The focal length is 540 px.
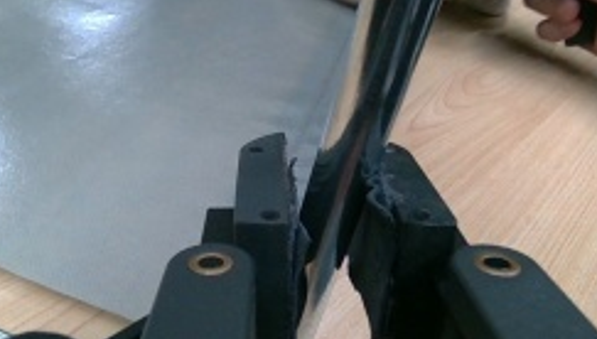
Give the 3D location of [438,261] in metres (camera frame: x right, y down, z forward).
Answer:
(0.021, 0.014, 0.080)

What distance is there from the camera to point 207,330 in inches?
2.40

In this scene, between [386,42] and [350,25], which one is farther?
[350,25]

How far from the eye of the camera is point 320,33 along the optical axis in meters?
0.381

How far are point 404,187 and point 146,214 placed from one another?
0.469 feet

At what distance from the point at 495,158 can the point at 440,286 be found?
239 millimetres

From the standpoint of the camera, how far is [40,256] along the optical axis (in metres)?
0.182

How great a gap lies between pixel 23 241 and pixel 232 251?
0.459 ft

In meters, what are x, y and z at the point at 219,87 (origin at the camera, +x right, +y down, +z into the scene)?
(-0.044, -0.046, 0.295)

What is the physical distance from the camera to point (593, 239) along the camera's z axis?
263mm

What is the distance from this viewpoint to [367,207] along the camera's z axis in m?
0.090

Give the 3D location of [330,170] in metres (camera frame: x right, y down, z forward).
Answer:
(0.005, 0.000, 0.089)

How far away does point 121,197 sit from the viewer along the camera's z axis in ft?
0.696

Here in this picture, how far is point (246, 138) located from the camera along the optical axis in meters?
0.264

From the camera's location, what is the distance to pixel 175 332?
61mm

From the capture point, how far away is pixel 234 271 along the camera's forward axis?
0.238 ft

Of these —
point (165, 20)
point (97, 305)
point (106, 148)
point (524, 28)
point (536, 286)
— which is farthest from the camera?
point (524, 28)

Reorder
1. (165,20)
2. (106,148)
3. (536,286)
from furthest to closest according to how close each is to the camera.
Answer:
(165,20) → (106,148) → (536,286)

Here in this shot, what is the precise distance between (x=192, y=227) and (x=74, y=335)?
0.205 feet

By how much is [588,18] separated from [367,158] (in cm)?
37.2

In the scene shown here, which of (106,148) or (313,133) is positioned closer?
(106,148)

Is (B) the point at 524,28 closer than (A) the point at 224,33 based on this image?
No

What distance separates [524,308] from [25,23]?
320 mm
